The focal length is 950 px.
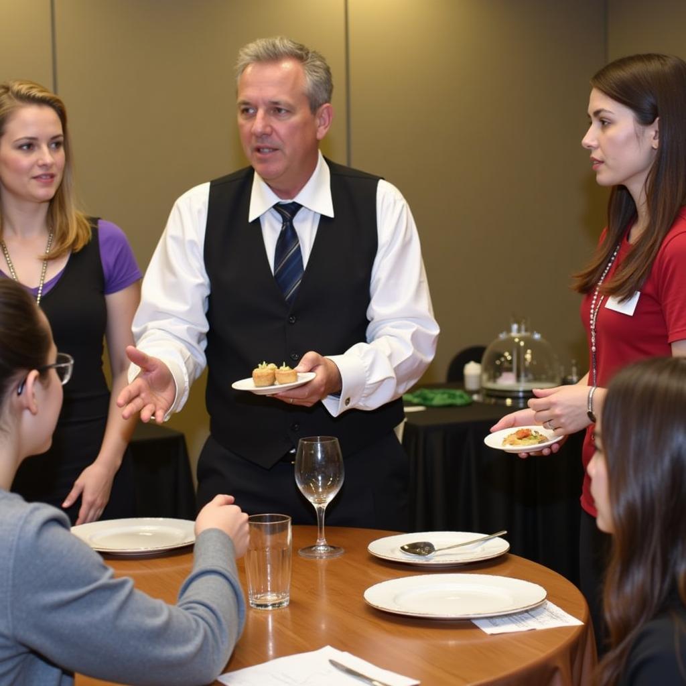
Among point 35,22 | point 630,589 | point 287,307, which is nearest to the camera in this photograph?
point 630,589

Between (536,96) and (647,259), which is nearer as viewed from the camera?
(647,259)

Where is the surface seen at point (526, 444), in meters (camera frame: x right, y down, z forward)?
(0.42, 0.23, 2.15)

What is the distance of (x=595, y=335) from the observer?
7.62 ft

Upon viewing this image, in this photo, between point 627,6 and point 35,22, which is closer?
point 35,22

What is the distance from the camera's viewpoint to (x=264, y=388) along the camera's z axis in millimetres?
2062

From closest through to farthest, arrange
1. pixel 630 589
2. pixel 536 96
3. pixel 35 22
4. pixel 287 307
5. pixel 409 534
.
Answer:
pixel 630 589 → pixel 409 534 → pixel 287 307 → pixel 35 22 → pixel 536 96

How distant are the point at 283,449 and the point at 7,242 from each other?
104 centimetres

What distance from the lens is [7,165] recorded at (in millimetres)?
2668

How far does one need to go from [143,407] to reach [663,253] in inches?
48.2

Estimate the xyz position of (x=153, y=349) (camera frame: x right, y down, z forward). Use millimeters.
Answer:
(-473, 16, 2357)

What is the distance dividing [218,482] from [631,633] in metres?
1.42

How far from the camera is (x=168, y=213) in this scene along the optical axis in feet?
15.8

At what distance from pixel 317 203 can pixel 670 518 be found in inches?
60.6

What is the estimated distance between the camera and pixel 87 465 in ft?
8.54

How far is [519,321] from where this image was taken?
16.7 feet

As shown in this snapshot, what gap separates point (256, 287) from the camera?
2.46 metres

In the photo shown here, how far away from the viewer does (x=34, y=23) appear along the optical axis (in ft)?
14.5

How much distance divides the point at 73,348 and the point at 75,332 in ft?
0.14

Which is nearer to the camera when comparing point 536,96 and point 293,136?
point 293,136

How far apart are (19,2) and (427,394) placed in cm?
262

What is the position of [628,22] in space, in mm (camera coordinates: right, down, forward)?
(1837, -2061, 6082)

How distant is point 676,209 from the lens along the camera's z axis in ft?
7.21
